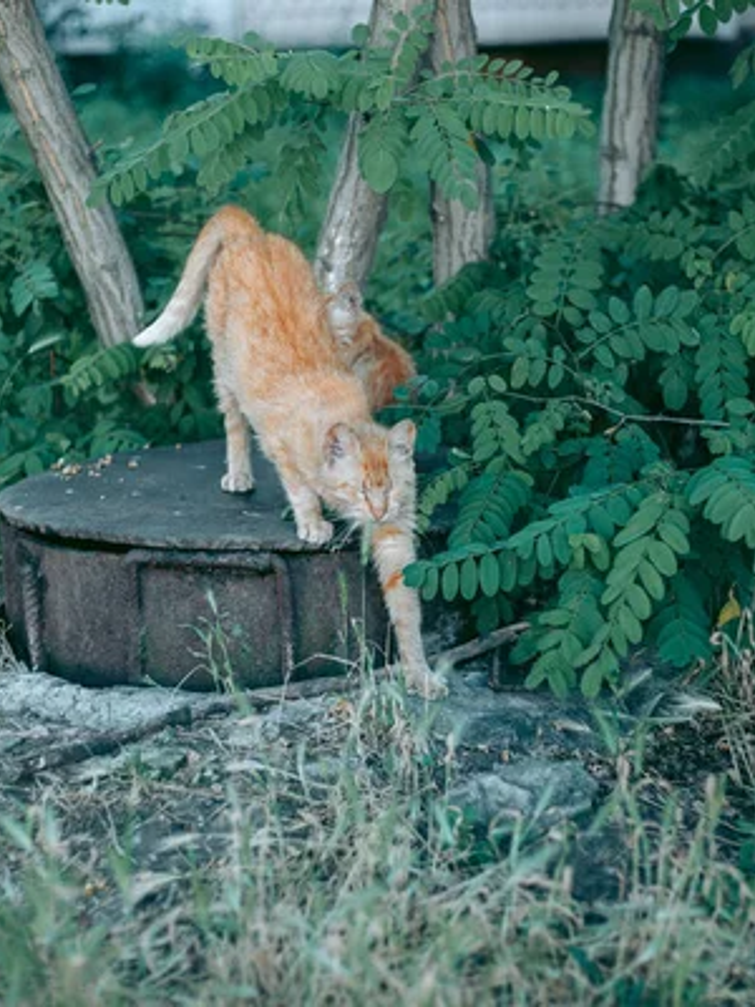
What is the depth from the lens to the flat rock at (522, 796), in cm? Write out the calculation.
Opposite edges: (446, 796), (598, 786)
Actual size across the line of sight: about 39.7 cm
Size in pixels = sqrt((598 - 446)^2 + (796 - 786)^2) = 152 px
Focal length: about 1420 px
Depth = focal length * actual size / size in pixels = 1420 * 39.7 / 152 = 370.9 cm
